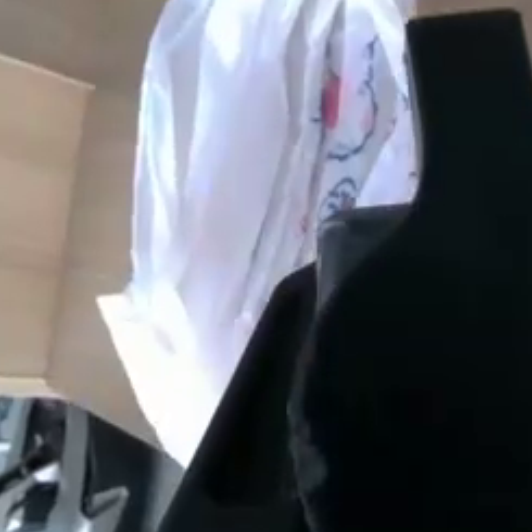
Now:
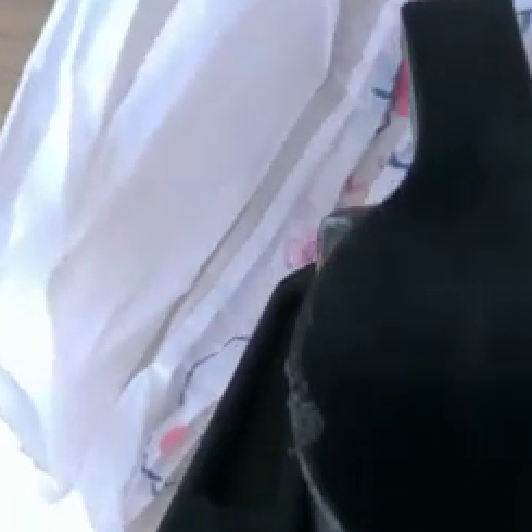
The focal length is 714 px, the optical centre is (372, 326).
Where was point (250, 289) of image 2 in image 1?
[281, 256]
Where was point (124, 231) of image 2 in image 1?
[210, 247]
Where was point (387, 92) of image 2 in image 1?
[319, 118]
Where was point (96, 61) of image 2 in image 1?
[165, 163]
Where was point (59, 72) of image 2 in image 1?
[150, 175]
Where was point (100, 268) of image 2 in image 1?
[204, 271]
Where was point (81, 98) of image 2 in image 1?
[164, 184]
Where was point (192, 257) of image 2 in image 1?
[248, 249]
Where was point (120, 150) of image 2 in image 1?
[192, 204]
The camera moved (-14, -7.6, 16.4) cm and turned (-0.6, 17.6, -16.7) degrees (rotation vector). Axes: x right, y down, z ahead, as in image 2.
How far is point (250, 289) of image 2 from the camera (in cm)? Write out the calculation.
Same point in image 1: (281, 256)
Lens distortion: small
Corrected for the turn = (281, 256) rotated by (0.6, -17.6, 16.7) degrees = (73, 183)
Parallax in x = 73 - 250 = -177 px
Pixels from centre = 73 - 372 = -299 px
Depth = (focal length * move right - pixels from centre * move ahead) / parallax = (714 * (-14) - (-299) * 16.4) / (-177) = (-9996 - (-4903.6)) / (-177) = -5092.4 / (-177) = 28.8 cm
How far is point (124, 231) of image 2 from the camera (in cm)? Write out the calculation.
Same point in image 1: (210, 247)
Lens distortion: small
Corrected for the turn = (210, 247) rotated by (0.6, -17.6, 16.7) degrees = (-7, 146)
Parallax in x = -7 - 124 = -131 px
Pixels from centre = -7 - 372 = -379 px
Depth = (focal length * move right - pixels from centre * move ahead) / parallax = (714 * (-14) - (-379) * 16.4) / (-131) = (-9996 - (-6215.6)) / (-131) = -3780.4 / (-131) = 28.9 cm
